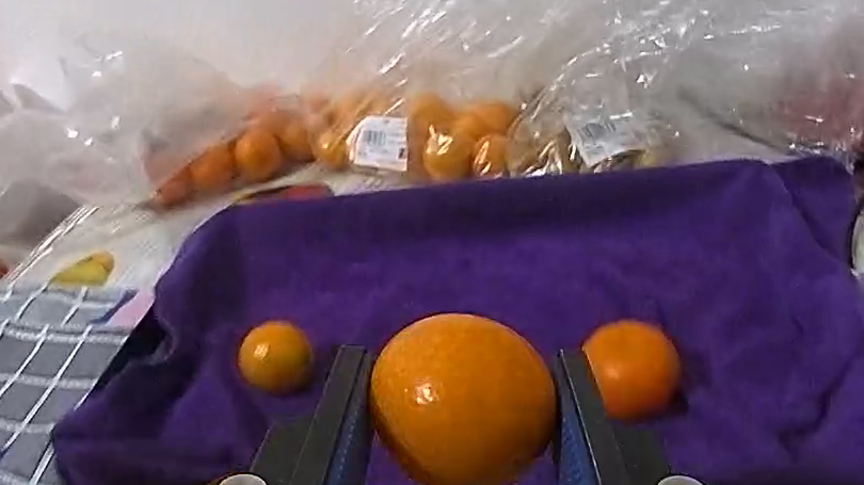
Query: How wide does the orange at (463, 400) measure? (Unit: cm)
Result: 3.0 centimetres
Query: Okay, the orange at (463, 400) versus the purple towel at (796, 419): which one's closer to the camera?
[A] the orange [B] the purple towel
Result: [A] the orange
